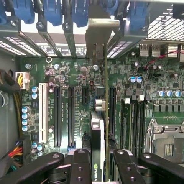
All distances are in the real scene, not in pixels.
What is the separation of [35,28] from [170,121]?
0.758 feet

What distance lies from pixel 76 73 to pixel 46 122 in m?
0.086

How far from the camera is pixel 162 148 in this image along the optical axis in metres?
0.240

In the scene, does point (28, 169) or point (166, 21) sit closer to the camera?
point (28, 169)

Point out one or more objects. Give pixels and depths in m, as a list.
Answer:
- motherboard [75,76]: 0.229 m
- perforated vent panels [175,27]: 0.154 m

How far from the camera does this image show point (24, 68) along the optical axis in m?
0.224

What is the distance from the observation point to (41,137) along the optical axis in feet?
0.705

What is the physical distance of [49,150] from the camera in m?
0.229

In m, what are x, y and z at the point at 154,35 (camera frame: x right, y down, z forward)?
(0.074, -0.067, 0.180)

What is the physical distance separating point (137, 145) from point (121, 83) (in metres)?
0.100

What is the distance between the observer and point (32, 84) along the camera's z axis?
22.4 cm

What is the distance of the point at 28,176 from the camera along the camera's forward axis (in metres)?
0.078

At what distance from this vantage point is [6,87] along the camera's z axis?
0.163m

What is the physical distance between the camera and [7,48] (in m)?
0.170

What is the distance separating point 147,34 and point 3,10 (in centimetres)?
11.0

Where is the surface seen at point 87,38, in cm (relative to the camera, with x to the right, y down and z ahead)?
(-0.4, -4.8, 13.5)

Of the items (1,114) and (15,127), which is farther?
(15,127)

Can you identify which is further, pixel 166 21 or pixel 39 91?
pixel 39 91
